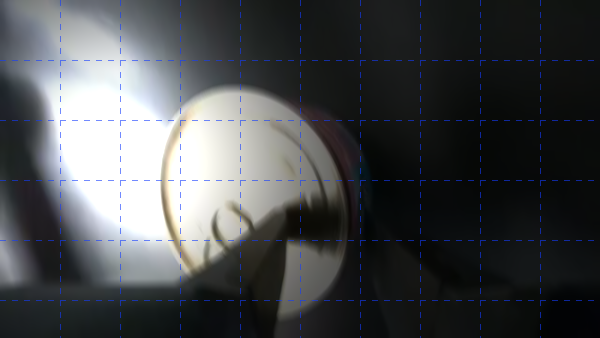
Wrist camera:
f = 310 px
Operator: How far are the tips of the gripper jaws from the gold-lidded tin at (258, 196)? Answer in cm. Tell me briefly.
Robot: Straight-line range from the fingertips to the gold-lidded tin at (258, 196): 2.8 centimetres.
